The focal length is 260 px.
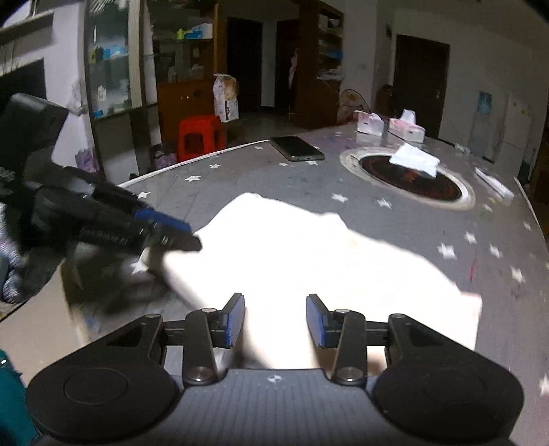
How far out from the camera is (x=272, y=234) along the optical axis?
0.23 metres

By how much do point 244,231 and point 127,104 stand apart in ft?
5.62

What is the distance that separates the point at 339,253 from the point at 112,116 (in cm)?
176.2

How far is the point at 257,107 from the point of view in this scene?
465.3 cm

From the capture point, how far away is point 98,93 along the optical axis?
1132 mm

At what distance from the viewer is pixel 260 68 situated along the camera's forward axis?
4.29 meters

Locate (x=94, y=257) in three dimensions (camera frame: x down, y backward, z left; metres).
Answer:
(0.022, -0.237, 0.203)

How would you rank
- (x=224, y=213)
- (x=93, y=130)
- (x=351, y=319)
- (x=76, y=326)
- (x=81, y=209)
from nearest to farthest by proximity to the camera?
(x=351, y=319)
(x=81, y=209)
(x=76, y=326)
(x=224, y=213)
(x=93, y=130)

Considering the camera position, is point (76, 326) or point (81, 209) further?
point (76, 326)

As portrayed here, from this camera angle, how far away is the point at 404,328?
7.5 cm

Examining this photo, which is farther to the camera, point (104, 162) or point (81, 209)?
point (104, 162)

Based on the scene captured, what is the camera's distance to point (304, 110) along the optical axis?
3.63 meters

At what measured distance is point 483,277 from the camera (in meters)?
0.22

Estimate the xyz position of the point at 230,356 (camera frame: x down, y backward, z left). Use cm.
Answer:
(7.6, -14.9, 2.8)

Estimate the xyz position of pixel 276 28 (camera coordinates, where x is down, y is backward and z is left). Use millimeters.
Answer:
(-4009, -3683, -33)

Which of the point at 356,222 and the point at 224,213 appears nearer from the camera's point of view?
the point at 224,213

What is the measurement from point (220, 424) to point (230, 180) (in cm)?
38.6

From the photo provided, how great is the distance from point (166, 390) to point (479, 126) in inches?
200.20

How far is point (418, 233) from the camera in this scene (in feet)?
0.95

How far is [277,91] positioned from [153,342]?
5.04 metres

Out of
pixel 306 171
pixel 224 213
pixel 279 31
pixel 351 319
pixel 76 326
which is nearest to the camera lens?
pixel 351 319

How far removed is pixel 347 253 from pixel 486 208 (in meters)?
0.39

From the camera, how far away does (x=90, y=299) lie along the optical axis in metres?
0.19
